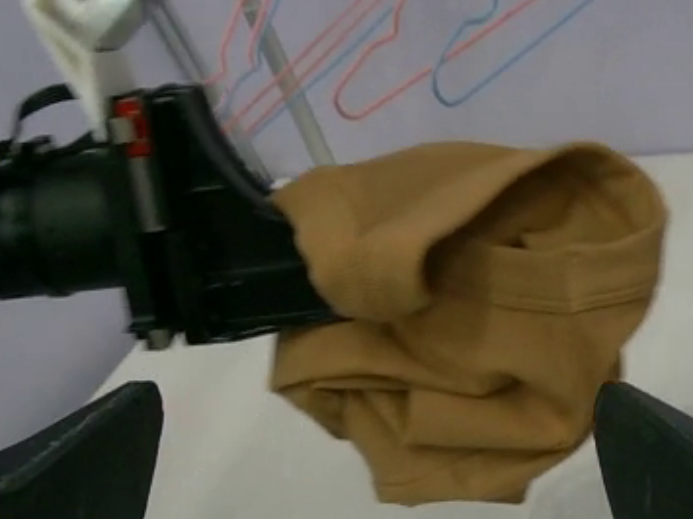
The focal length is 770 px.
what is distance between the point at (168, 34) and the point at (619, 311)
I need it in centimetres.
Answer: I'd say 101.0 centimeters.
From where this photo was taken, how far away is the point at (619, 311), in centimetres?
Answer: I'd estimate 27.4 centimeters.
What's the z-distance of the point at (438, 352) from the camera, in centimetres?
Answer: Close to 28.6 centimeters.
